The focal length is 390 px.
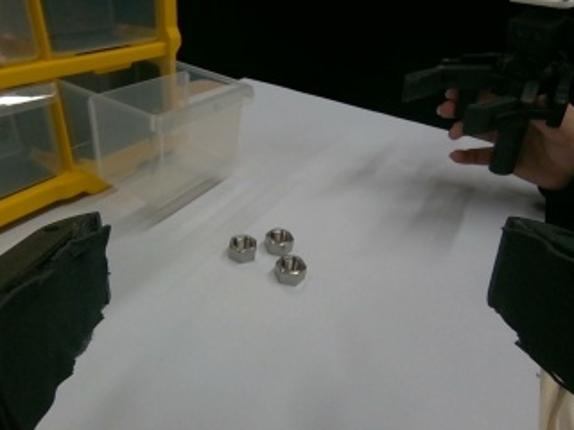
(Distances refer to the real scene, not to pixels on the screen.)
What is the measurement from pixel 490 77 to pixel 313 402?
0.32m

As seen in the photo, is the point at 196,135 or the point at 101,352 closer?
the point at 101,352

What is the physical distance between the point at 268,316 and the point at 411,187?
0.25 metres

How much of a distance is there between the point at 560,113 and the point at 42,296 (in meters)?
0.38

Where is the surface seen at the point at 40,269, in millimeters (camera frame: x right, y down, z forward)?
(-44, 10, 66)

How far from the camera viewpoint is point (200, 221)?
13.41 inches

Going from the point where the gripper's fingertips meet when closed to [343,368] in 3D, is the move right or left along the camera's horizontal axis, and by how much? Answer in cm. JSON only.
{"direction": "right", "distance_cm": 3.2}

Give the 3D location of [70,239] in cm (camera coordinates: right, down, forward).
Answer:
(-4.3, 0.5, 7.5)

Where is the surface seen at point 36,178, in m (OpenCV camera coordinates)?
(-0.210, -0.031, 0.311)

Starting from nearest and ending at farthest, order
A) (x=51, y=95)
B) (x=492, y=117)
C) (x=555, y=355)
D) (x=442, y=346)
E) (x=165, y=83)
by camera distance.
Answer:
(x=555, y=355) < (x=442, y=346) < (x=51, y=95) < (x=492, y=117) < (x=165, y=83)

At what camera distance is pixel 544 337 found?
0.261 ft

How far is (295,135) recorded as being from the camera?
20.51 inches

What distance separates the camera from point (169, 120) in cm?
26.9

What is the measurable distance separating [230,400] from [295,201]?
21.4 centimetres

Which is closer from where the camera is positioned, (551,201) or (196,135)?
(196,135)

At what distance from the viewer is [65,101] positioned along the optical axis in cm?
29.8

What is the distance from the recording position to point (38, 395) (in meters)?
0.06

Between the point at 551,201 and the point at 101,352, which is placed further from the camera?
the point at 551,201

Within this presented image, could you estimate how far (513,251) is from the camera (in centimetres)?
8.6

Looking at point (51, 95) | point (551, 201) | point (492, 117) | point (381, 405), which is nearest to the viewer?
point (381, 405)

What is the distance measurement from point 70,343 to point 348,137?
49.9cm

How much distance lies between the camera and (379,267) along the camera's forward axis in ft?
1.05

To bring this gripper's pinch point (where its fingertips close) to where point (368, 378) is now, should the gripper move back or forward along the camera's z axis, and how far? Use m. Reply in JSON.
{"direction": "forward", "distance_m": 0.121}

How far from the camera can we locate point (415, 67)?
644 millimetres

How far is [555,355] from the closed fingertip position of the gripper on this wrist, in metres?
0.06

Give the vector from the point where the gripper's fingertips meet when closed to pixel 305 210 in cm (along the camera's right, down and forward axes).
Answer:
(1.5, -1.2, 26.2)

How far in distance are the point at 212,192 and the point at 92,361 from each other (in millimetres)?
199
